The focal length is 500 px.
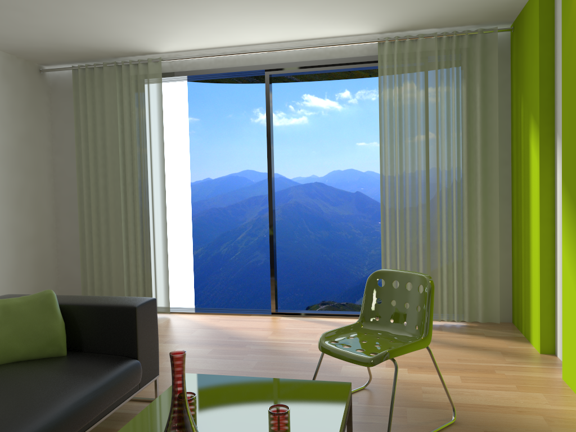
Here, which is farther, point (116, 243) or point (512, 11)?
point (116, 243)

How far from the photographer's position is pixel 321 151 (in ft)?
36.1

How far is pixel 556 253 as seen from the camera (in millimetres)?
3549

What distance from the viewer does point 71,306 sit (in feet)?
9.17

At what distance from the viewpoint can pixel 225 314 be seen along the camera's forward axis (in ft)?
16.6

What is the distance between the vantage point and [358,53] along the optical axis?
15.4ft

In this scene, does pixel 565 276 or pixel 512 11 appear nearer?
pixel 565 276

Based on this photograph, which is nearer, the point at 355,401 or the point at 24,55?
the point at 355,401

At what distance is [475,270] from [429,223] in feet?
1.90

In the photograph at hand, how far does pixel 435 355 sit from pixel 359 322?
1087 mm

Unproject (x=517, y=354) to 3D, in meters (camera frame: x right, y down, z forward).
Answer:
(1.67, 1.01, 3.63)

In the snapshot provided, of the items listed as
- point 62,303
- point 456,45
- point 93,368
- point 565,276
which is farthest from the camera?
point 456,45

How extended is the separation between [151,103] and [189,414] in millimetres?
4055

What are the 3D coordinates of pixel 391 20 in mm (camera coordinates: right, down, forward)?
(866, -1632, 4164)

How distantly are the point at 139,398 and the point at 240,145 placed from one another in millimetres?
8504

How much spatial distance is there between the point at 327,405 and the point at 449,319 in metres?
2.79

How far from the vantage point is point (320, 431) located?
5.91 feet

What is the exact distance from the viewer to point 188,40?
14.9ft

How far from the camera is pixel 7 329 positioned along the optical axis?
2576mm

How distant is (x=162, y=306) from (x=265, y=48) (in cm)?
278

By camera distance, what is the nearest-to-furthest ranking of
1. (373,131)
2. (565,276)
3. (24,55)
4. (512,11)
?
(565,276), (512,11), (24,55), (373,131)

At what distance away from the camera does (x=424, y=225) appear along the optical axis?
14.7 ft

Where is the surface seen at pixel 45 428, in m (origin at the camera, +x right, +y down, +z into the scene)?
(-0.95, 0.83, 1.95)
